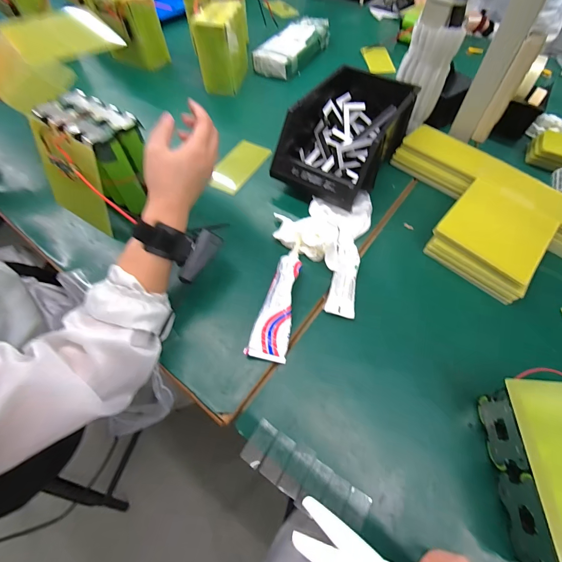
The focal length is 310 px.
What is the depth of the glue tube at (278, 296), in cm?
41.1
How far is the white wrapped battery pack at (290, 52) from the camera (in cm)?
84.0
